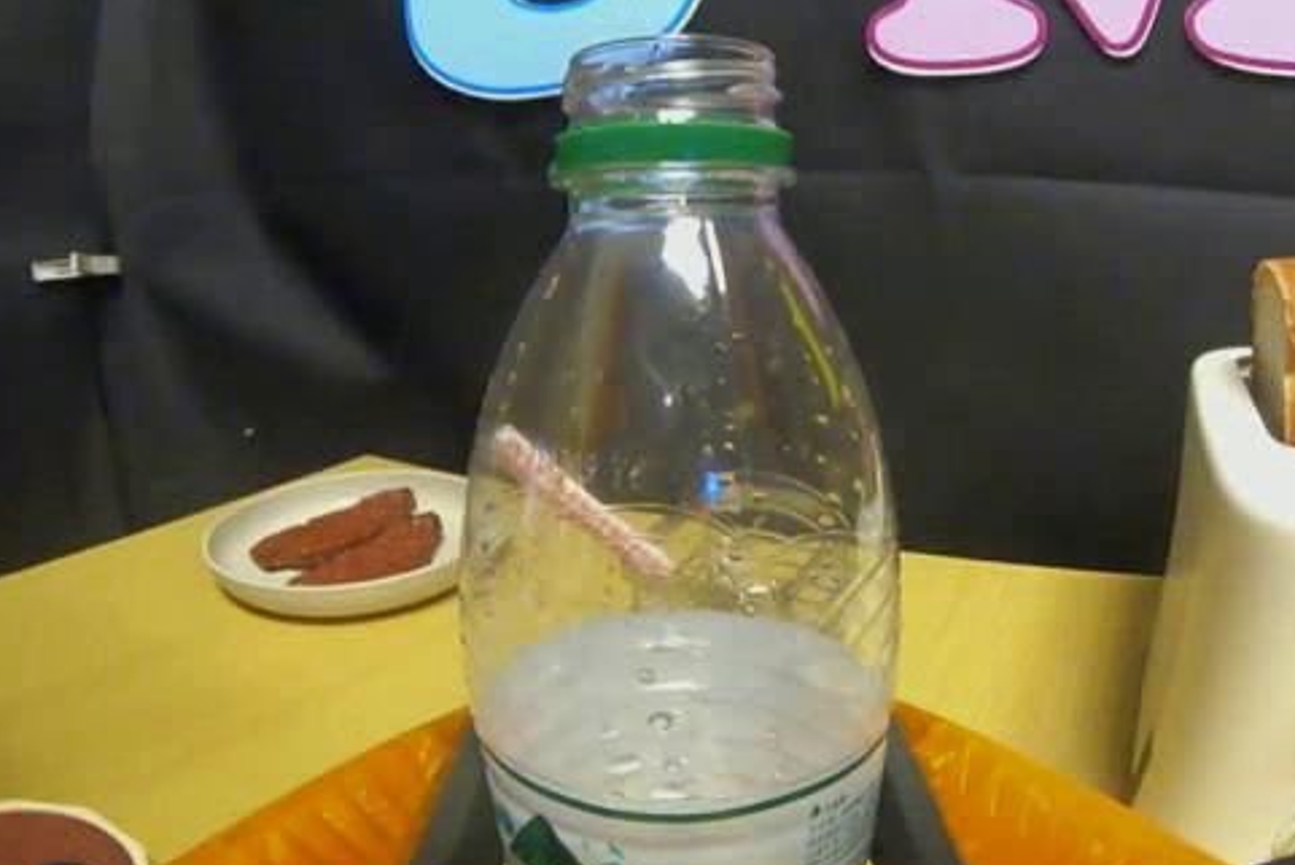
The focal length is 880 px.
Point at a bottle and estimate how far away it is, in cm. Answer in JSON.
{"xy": [674, 586], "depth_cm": 9.7}
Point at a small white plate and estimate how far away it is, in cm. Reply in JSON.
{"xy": [267, 586], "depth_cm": 42.6}
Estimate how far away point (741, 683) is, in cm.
9.6
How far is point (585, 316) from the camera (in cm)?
10.3
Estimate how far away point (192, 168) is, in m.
0.857
